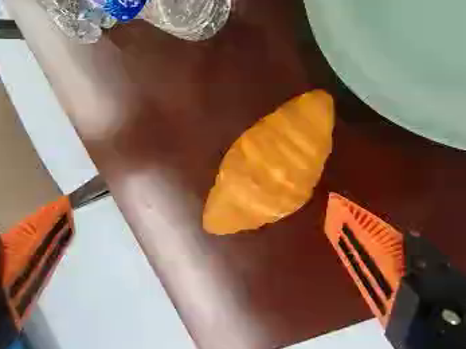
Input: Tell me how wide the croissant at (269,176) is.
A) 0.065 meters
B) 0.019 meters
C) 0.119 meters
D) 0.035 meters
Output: A)
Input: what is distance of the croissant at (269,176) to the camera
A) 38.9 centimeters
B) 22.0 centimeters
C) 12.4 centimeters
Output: B)
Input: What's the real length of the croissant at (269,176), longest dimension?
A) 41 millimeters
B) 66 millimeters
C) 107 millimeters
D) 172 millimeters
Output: C)
